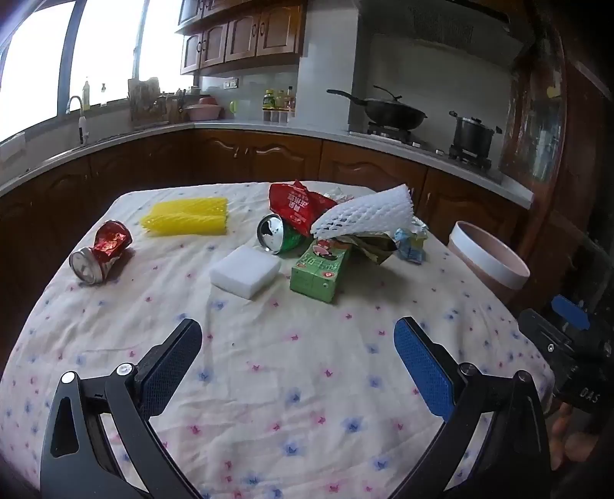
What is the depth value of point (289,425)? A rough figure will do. Approx. 0.13 metres.
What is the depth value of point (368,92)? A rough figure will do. Approx. 1.11 metres.
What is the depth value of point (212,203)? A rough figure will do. Approx. 0.37 metres.
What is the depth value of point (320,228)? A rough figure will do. Approx. 0.23 metres.
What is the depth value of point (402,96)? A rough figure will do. Approx. 1.04 metres.
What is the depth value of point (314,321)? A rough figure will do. Approx. 0.22 metres.
